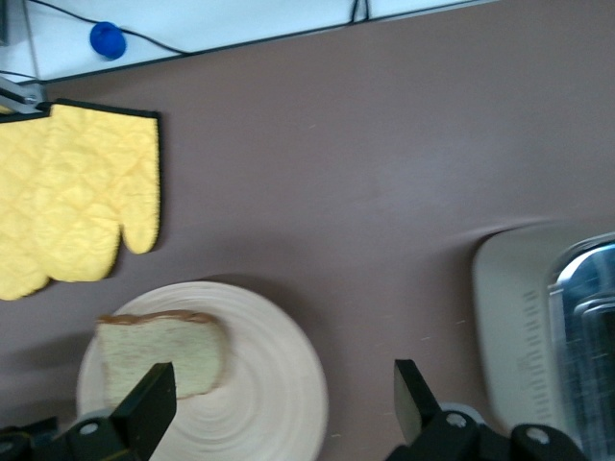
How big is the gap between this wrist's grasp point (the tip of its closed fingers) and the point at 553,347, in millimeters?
251

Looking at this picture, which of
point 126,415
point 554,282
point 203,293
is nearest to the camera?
point 126,415

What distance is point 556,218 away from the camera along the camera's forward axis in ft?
1.519

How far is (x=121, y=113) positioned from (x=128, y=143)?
3.9 centimetres

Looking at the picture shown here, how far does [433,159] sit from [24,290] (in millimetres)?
561

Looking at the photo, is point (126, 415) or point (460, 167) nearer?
point (126, 415)

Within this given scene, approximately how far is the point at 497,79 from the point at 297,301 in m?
0.376

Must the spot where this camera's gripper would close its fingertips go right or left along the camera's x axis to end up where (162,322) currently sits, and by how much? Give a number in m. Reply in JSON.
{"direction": "left", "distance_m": 0.160}

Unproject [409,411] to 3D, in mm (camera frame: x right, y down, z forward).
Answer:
(34, 60, 124)

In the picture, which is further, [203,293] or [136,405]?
[203,293]

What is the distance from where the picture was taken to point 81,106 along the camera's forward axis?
1.556ft

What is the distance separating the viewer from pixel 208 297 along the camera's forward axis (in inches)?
17.89

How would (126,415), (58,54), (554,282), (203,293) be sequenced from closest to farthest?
(126,415) < (554,282) < (203,293) < (58,54)

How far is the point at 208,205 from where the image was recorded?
482 millimetres

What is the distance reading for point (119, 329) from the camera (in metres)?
0.428

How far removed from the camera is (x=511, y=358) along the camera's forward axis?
373 millimetres

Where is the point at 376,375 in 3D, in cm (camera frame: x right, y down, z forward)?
(8.6, 18.6, 48.1)

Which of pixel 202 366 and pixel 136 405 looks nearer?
pixel 136 405

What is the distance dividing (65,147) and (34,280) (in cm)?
18.1

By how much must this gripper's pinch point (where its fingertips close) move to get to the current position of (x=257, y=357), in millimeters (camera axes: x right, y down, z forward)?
(-55, 98, 301)

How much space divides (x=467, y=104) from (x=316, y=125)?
19.1cm

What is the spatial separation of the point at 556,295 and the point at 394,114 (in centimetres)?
27.9

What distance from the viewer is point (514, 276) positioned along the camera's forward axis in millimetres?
346

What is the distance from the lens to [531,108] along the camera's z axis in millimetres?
459

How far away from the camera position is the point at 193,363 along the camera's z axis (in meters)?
0.450

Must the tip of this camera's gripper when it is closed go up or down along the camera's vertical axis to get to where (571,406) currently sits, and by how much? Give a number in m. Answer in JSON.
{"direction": "down", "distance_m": 0.080}

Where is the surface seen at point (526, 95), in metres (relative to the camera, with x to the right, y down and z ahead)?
(0.269, -0.170, 0.459)
